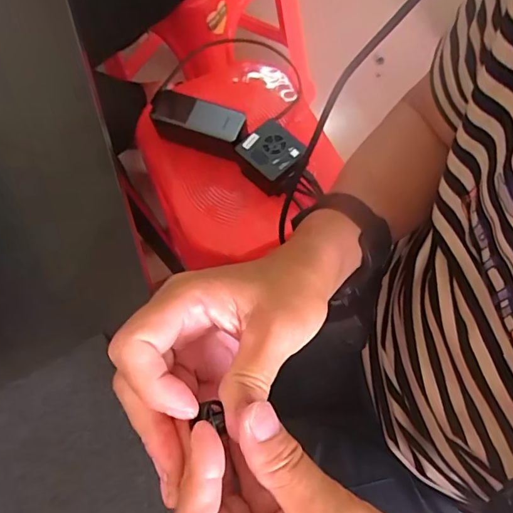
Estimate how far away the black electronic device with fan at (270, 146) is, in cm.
64.4
